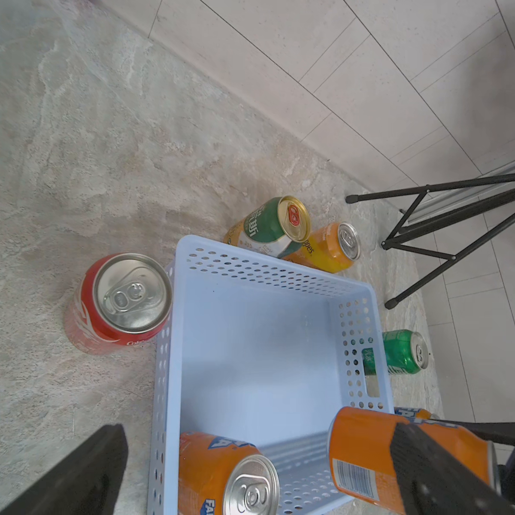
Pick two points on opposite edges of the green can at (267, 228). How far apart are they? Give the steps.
Actual size ~ 6.2 cm
Opposite edges: (254, 210), (287, 255)
Size in pixels = sqrt((287 - 254)**2 + (255 - 210)**2) = 56 px
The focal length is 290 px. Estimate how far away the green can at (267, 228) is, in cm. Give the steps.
Distance = focal length * actual size / size in pixels = 290 * 6.2 / 56 = 32.1 cm
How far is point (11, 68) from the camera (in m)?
0.287
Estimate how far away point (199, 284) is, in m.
0.355
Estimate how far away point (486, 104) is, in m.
0.558
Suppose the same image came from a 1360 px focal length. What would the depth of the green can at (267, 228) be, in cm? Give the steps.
Distance = focal length * actual size / size in pixels = 1360 * 6.2 / 56 = 150.6 cm
